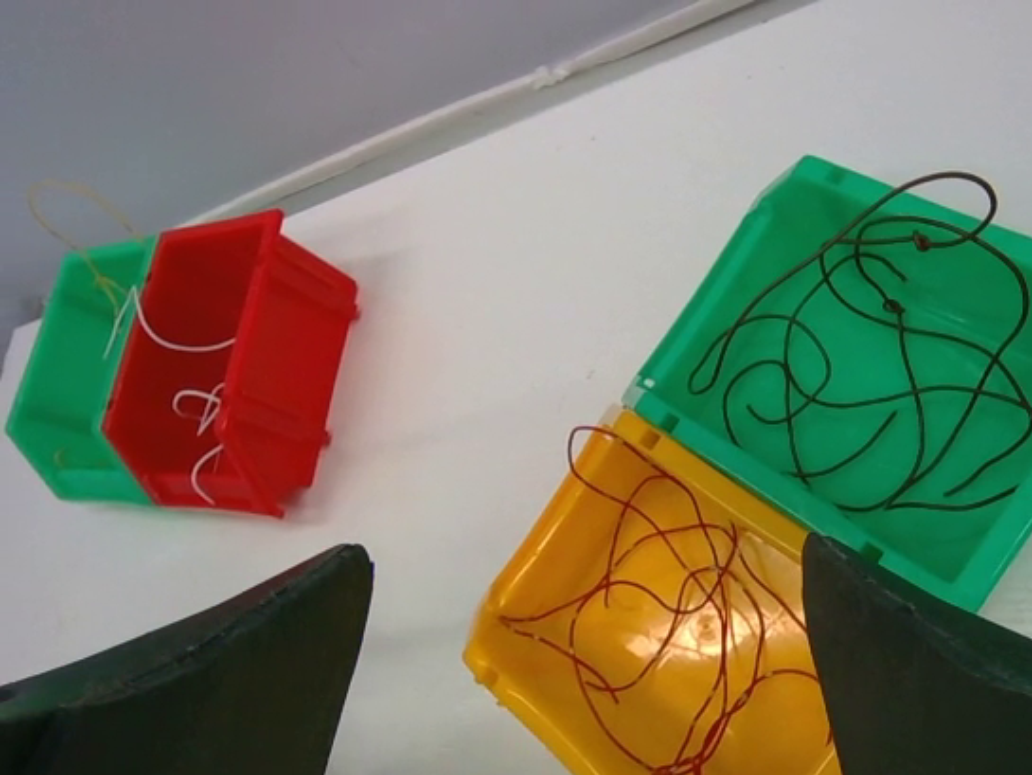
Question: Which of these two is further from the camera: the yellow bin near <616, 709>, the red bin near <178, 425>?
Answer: red bin

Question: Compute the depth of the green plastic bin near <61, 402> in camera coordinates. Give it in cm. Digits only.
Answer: 54.6

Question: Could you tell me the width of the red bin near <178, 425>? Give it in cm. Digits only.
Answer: 13.3

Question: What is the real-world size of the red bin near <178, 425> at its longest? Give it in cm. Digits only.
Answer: 19.1

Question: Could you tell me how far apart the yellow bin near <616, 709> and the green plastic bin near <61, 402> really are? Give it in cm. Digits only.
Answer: 49.0

